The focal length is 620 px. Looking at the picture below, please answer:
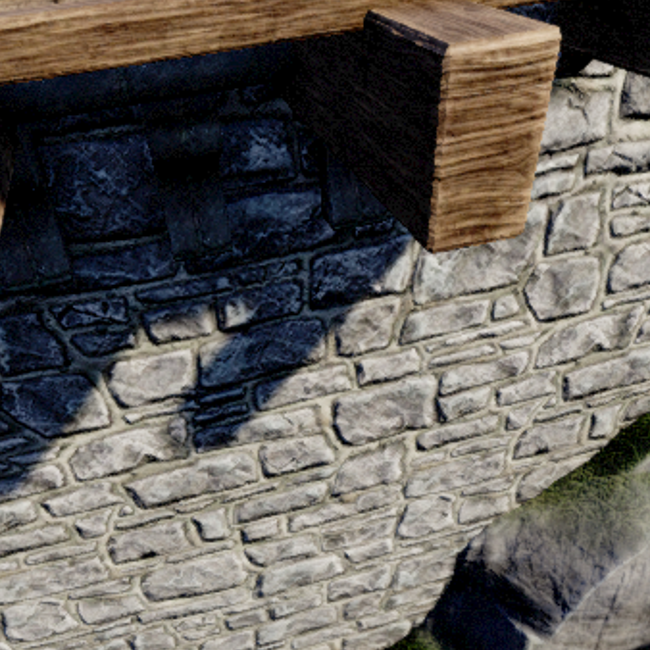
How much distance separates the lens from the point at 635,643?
619 centimetres

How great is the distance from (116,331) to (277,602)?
11.4 feet

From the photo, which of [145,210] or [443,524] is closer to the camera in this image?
[145,210]

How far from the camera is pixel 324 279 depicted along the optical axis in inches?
152

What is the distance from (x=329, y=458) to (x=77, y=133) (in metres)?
2.96

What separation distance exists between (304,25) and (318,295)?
2185mm

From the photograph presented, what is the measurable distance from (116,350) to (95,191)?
1002mm

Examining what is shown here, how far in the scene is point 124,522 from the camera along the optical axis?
176 inches

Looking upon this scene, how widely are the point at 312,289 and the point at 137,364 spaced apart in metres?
1.19

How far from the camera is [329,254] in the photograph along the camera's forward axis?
3783 mm

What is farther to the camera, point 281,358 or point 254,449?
point 254,449

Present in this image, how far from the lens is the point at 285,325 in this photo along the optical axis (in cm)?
396

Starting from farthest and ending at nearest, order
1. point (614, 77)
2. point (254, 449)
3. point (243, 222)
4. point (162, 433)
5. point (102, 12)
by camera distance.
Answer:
point (254, 449)
point (162, 433)
point (614, 77)
point (243, 222)
point (102, 12)

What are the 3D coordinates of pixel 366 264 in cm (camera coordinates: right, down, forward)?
(24, -35, 391)

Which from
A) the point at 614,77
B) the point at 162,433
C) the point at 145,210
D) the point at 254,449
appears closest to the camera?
the point at 145,210

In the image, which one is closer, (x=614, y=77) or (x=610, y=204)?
(x=614, y=77)

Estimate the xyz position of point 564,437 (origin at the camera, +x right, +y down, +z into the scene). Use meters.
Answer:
(2.08, 1.02, 5.57)

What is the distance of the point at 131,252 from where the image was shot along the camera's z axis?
3365mm

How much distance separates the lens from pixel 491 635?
634 cm

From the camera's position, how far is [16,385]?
3.57 metres

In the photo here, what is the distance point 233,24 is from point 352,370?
286 cm

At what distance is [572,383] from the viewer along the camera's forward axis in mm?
5174

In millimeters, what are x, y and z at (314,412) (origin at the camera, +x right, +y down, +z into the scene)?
(-95, 658, 4464)
